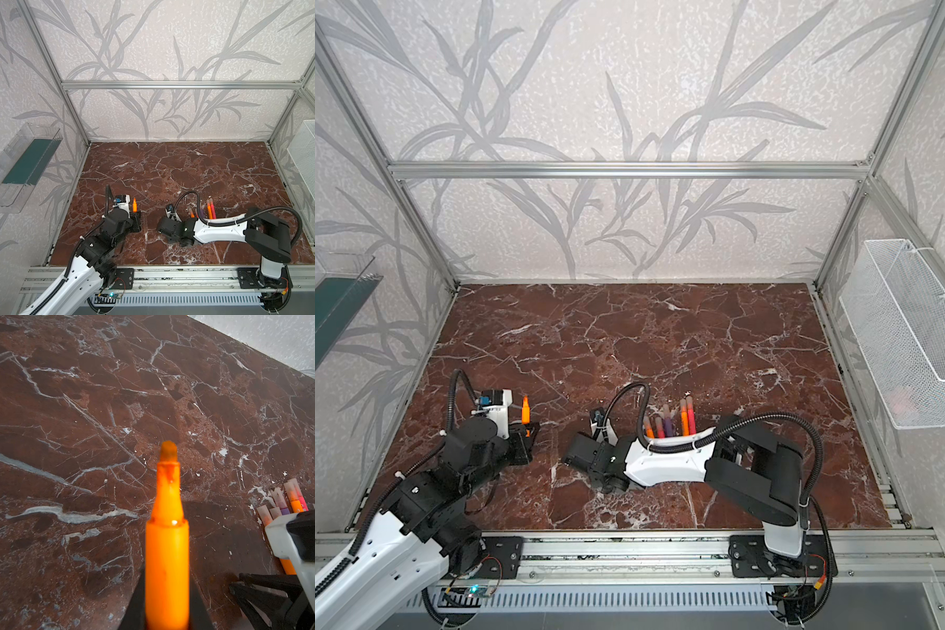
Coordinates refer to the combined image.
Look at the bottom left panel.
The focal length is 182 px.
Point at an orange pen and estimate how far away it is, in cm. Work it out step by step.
Location: (167, 552)
Endpoints: (145, 539), (189, 539)
Apparent size = 189 − 145 = 44 px
Actual size ≈ 1.4 cm
Depth = focal length × actual size ÷ apparent size = 182 × 1.4 ÷ 44 = 5.8 cm
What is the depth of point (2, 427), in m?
0.198
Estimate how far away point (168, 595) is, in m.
0.058
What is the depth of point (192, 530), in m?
0.245
